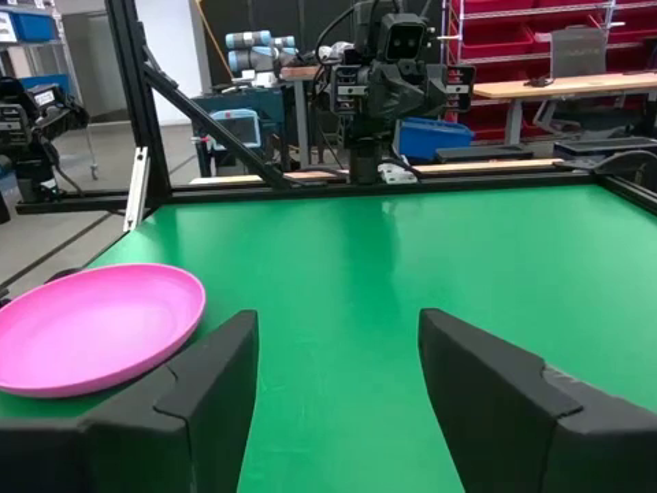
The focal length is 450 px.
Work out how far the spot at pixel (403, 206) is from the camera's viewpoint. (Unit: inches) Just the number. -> 27.2
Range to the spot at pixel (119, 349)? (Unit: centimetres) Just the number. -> 36.8
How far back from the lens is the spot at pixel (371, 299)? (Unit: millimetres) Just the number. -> 440
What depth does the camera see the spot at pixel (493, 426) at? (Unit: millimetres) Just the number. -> 75
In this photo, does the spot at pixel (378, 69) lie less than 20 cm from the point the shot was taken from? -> no
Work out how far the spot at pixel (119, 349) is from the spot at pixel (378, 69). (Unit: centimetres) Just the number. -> 41.9
